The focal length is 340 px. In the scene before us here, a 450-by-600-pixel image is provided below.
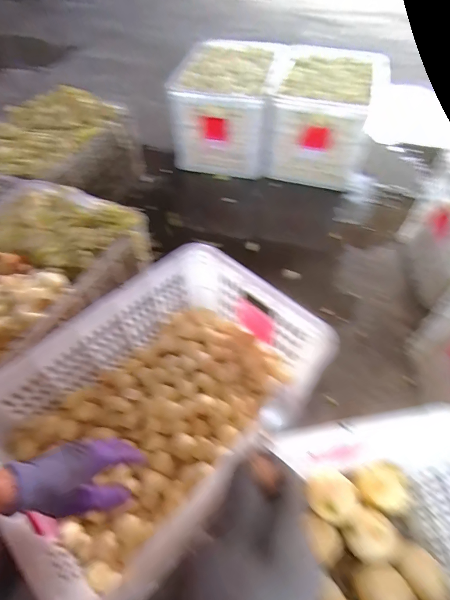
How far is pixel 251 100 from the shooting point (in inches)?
45.74

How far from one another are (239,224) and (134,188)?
419 millimetres

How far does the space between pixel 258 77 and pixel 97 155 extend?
2.181 ft

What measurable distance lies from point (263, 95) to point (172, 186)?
462 mm

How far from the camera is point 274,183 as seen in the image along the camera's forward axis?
4.352 ft

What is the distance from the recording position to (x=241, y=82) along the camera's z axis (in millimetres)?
1238

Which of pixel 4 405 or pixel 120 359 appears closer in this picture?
pixel 4 405

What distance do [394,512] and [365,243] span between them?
0.82 m

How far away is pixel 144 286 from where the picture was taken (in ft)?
2.21

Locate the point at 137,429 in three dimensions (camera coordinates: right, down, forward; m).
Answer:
(-0.157, 0.233, 0.617)

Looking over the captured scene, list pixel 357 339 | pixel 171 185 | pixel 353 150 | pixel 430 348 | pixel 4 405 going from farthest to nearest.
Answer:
pixel 171 185 → pixel 353 150 → pixel 357 339 → pixel 430 348 → pixel 4 405

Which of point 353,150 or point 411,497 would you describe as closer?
point 411,497

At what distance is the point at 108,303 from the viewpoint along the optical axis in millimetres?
632

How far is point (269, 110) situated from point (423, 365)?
36.99 inches

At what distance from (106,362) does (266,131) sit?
975mm

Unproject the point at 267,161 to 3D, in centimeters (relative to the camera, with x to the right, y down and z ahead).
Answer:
(16.1, -52.2, 129.0)

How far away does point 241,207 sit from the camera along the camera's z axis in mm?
1362

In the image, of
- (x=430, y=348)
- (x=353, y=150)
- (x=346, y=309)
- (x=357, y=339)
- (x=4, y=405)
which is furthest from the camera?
(x=353, y=150)

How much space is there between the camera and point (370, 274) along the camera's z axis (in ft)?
3.76

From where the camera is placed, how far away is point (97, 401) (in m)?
0.66

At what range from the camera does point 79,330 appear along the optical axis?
2.010ft

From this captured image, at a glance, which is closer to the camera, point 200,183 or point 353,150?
point 353,150

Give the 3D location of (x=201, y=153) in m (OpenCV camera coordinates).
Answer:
(-0.089, -0.566, 1.319)
